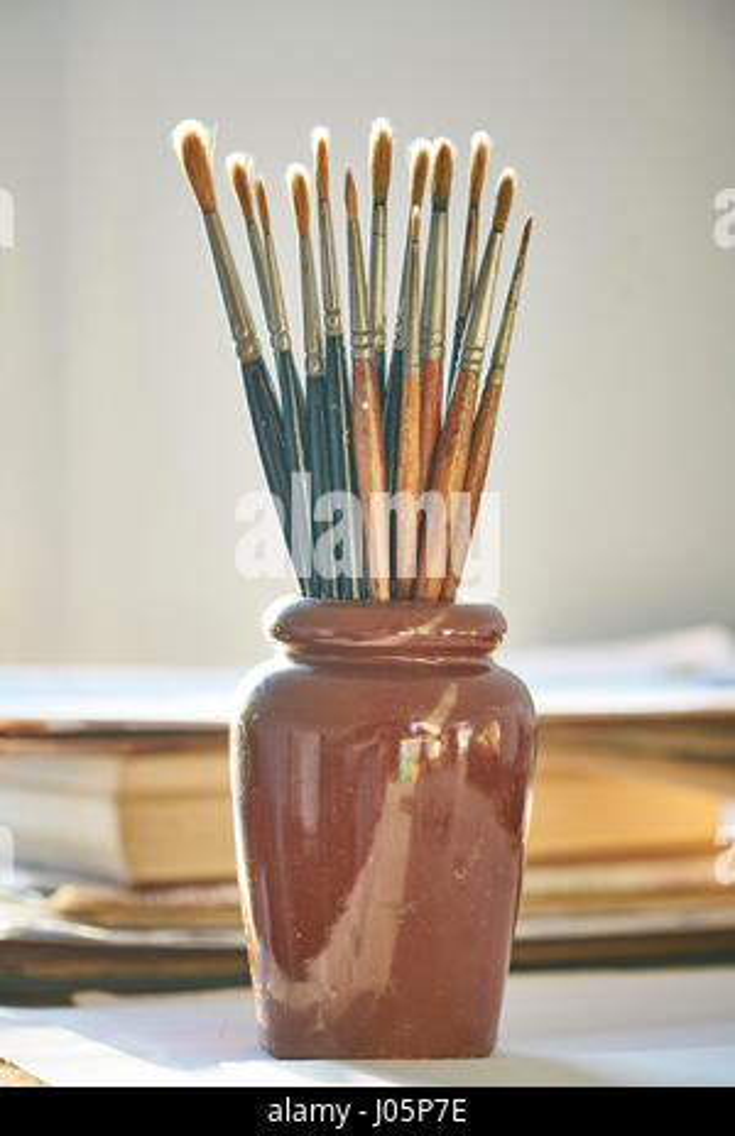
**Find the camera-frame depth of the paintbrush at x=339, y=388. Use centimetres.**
Approximately 57.2 centimetres.

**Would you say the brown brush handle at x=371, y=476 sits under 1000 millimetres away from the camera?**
yes

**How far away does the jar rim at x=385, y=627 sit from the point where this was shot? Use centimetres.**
The depth is 55.8 centimetres.

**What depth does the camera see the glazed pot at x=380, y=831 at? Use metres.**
0.548 metres or so.

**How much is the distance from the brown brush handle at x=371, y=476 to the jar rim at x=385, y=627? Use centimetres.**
About 3.8 centimetres, straight-line.

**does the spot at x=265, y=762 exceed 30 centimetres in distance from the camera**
yes

